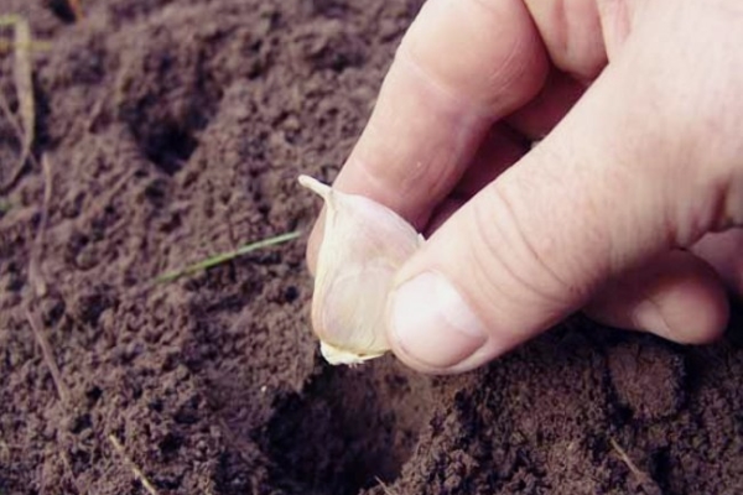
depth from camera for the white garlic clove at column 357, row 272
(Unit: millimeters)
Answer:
around 260 mm
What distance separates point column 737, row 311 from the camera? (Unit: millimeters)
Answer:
around 271 mm
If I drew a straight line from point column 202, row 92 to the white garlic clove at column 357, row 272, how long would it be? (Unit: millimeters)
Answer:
around 93 mm
